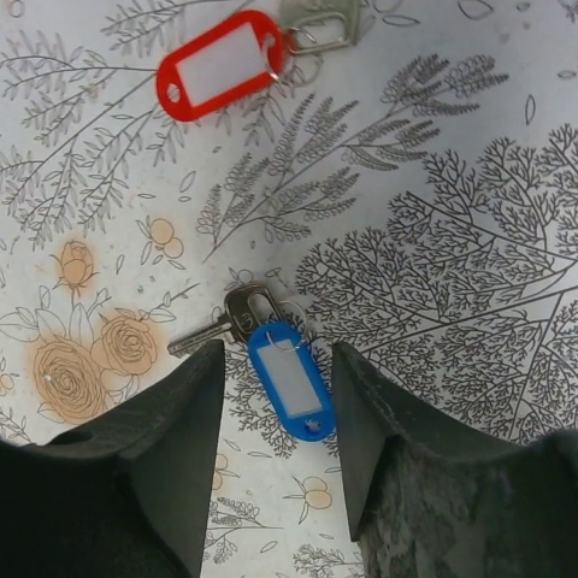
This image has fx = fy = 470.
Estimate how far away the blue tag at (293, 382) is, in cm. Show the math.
True size ~ 4.8 cm
Edges: (264, 325), (321, 438)
Size in the image = sqrt((321 - 264)**2 + (438 - 325)**2) = 127 px
Depth = focal length * true size / size in the image = 470 * 4.8 / 127 = 17.8 cm
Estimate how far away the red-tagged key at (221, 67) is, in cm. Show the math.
True size ~ 2.2 cm
Edges: (201, 35), (239, 97)
Size in the image = sqrt((239 - 201)**2 + (97 - 35)**2) = 73 px
Depth = focal length * true size / size in the image = 470 * 2.2 / 73 = 14.2 cm
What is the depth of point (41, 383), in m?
0.218
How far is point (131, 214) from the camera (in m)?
0.179
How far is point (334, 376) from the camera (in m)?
0.146
